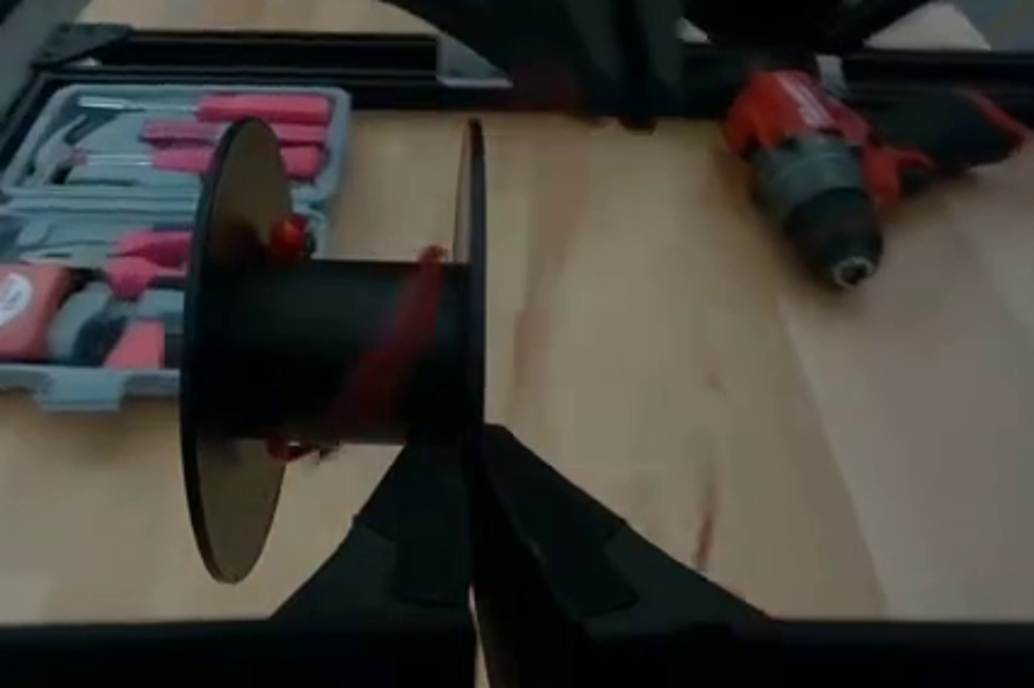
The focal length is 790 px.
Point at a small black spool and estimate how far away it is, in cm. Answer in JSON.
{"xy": [282, 323], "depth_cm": 11.7}
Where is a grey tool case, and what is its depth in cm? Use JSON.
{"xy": [66, 219], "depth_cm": 45.6}
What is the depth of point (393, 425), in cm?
11.9
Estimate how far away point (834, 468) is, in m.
0.362
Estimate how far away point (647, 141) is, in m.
0.536
